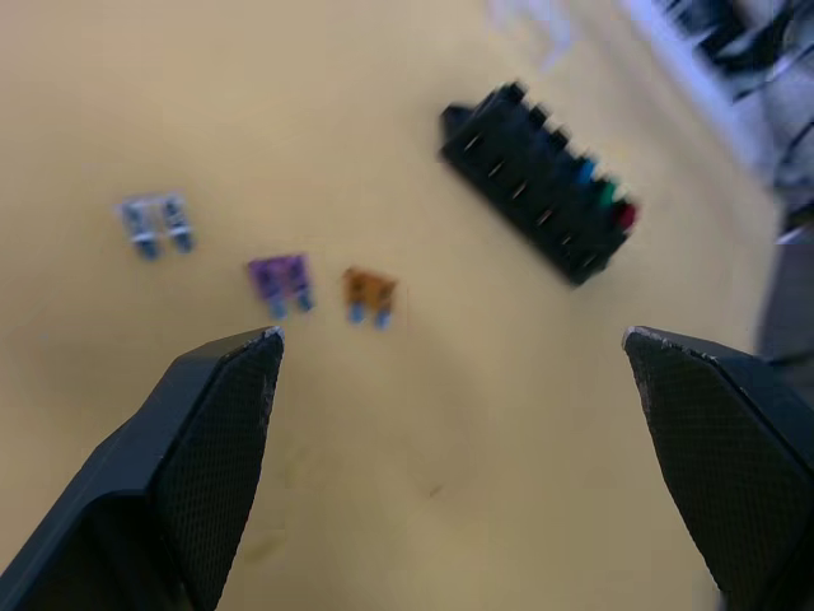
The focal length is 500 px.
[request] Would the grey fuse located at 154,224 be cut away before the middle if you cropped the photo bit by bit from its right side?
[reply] no
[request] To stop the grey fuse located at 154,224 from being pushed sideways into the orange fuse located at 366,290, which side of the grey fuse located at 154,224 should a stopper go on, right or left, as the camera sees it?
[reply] right
